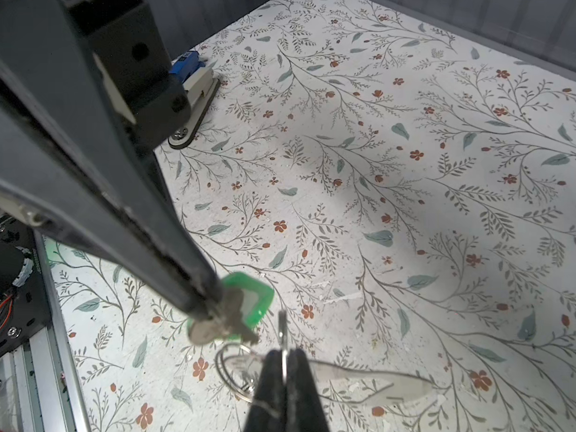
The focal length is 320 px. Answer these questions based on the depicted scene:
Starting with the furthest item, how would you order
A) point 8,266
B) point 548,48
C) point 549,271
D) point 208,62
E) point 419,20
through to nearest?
point 208,62
point 419,20
point 548,48
point 8,266
point 549,271

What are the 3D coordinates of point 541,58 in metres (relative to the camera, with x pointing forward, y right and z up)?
(0.478, 0.399, 0.232)

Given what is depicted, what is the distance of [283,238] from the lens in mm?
394

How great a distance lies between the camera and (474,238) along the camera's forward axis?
0.350 meters

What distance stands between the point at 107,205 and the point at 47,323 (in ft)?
1.424

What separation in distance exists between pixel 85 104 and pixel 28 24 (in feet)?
0.078

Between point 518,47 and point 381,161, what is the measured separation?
0.321 meters

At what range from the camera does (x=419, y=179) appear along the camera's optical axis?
15.64 inches

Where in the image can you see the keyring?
(382, 385)

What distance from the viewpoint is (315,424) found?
69 millimetres

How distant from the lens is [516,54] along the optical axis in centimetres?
47.1

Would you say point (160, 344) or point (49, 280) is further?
point (49, 280)

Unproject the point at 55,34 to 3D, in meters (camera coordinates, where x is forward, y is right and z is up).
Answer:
(0.073, -0.056, 0.041)

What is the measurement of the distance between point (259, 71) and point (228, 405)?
48.9cm

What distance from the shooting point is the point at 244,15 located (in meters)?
0.719

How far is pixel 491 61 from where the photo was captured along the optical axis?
0.470 m

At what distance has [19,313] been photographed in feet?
1.313

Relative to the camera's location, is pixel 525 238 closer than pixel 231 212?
Yes

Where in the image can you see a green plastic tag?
(250, 300)

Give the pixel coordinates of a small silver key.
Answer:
(215, 329)
